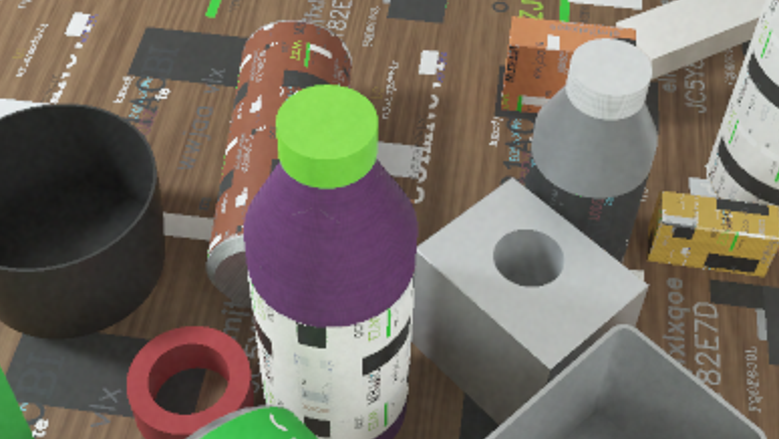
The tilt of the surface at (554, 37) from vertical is 89°.
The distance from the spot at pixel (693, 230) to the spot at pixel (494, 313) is 12.2 centimetres.
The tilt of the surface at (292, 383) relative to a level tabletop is 90°.
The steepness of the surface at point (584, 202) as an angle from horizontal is 90°.
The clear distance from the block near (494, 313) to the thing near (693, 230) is 5.4 centimetres.
